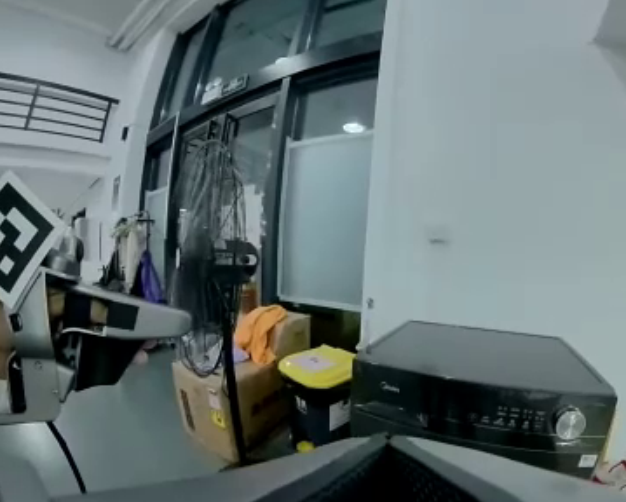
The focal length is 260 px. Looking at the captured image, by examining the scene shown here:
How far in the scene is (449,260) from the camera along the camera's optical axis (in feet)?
3.692

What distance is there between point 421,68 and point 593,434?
1.699 m

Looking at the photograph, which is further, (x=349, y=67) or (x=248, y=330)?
(x=349, y=67)

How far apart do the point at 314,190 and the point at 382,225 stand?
86.0 centimetres

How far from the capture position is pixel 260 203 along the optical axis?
234.3 centimetres

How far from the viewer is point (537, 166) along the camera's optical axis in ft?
2.994

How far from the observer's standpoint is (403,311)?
123.9cm

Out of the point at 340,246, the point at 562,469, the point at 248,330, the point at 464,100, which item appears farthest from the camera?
the point at 340,246

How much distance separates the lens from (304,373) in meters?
1.161

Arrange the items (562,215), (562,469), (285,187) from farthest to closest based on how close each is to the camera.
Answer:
(285,187) > (562,215) > (562,469)

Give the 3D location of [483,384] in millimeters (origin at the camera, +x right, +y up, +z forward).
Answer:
(316, -246, 383)

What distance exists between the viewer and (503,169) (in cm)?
100.6

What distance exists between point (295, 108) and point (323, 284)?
1.494 metres

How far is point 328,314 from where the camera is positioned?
210.8cm

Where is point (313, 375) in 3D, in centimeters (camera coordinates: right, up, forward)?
(-2.0, -55.9, 112.9)

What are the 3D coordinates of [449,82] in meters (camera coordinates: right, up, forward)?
(0.628, 0.903, 1.178)

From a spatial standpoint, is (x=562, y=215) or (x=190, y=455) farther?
(x=190, y=455)

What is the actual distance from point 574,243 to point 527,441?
95.8cm

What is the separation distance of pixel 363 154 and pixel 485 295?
4.121ft

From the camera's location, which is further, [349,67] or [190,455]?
[349,67]

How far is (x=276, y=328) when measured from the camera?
1.554 metres

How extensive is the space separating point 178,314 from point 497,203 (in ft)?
4.098

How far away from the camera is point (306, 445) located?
1217 millimetres
